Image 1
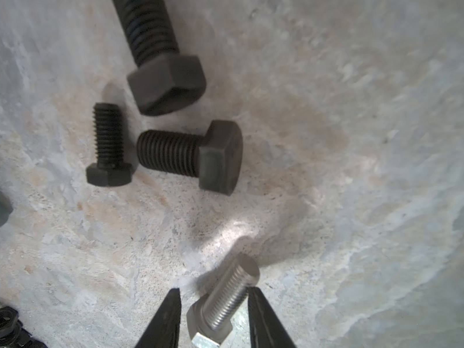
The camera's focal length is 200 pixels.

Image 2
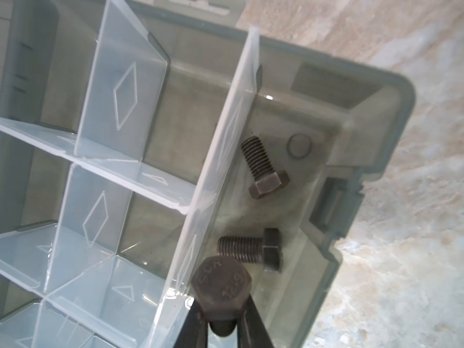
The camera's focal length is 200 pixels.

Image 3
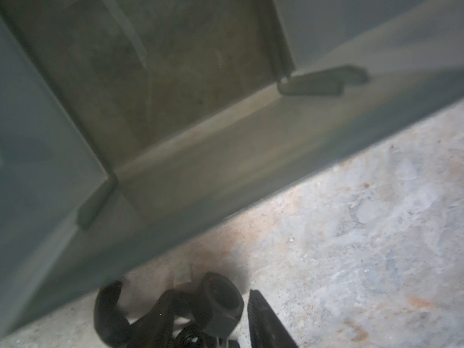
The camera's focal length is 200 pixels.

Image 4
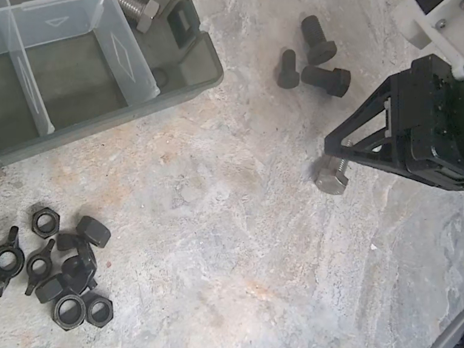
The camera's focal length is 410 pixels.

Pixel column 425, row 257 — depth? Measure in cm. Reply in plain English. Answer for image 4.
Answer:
The camera is 43.6 centimetres from pixel column 425, row 257.
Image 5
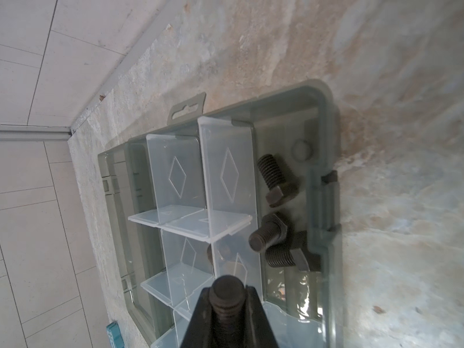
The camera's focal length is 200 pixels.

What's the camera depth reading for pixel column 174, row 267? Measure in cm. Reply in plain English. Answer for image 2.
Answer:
That's 8.3 centimetres.
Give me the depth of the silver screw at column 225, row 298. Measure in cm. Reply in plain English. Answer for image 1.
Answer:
About 9.1 centimetres from the camera.
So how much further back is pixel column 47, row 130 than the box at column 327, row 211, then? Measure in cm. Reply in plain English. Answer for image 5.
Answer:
Around 44.7 centimetres, I think.
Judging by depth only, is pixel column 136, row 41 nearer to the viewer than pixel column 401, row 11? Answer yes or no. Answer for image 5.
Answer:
no
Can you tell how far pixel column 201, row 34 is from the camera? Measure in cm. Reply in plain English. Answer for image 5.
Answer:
18.6 centimetres or so.
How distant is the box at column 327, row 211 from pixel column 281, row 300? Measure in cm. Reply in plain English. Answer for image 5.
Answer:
They're about 11.2 centimetres apart.
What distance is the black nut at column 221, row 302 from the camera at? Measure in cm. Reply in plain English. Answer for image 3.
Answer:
I'd say 8.1 centimetres.
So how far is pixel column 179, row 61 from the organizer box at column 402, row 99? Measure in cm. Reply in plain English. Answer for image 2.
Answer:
approx 12.7 centimetres
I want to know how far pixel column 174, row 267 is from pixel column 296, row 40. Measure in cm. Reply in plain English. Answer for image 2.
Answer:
I'd say 14.3 centimetres.
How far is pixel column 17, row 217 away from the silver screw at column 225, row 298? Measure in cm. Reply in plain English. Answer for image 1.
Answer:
Close to 14.9 centimetres.
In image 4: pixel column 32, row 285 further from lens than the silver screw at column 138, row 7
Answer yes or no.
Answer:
no
